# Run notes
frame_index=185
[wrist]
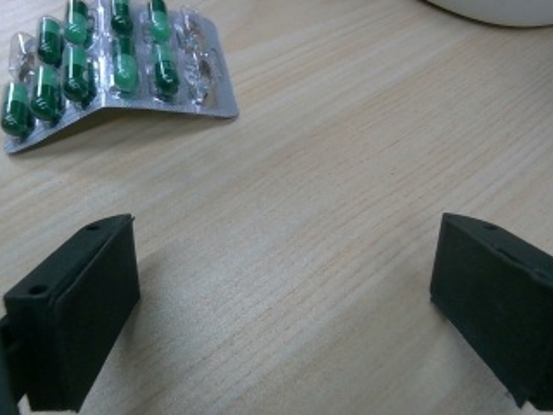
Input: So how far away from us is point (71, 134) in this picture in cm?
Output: about 12.7 cm
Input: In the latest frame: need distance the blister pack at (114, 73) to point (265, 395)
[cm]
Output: about 10.3 cm
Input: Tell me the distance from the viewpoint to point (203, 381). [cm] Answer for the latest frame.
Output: about 9.3 cm
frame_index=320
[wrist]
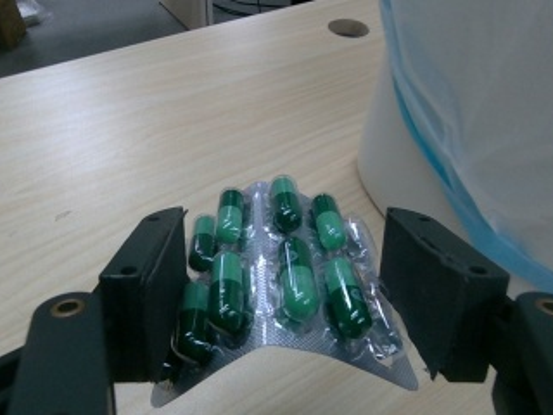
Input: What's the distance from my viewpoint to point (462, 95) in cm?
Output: about 16.2 cm
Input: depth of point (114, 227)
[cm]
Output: about 24.5 cm
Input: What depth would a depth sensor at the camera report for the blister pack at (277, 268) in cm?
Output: about 9.9 cm
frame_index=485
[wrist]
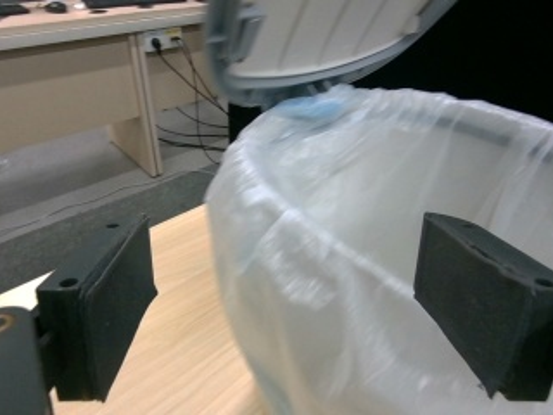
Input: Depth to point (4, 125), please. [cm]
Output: about 127.2 cm
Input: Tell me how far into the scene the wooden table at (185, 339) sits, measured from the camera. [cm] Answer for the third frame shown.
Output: about 38.1 cm
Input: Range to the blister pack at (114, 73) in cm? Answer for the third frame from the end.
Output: about 11.5 cm
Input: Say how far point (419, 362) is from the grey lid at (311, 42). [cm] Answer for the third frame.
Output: about 18.1 cm
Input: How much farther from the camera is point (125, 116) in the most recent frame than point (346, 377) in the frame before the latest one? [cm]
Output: 136.7 cm
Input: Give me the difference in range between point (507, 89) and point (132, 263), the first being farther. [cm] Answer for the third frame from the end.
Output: about 6.5 cm
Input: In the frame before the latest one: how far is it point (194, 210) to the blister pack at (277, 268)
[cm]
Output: about 17.1 cm
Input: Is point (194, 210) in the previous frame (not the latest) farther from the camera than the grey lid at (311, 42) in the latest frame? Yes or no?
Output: yes
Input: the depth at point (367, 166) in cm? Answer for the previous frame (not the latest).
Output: about 26.8 cm
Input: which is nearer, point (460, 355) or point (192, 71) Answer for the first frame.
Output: point (460, 355)
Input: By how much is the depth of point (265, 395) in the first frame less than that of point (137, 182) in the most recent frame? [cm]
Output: 168.5 cm
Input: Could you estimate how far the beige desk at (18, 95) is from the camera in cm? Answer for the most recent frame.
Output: about 125.9 cm
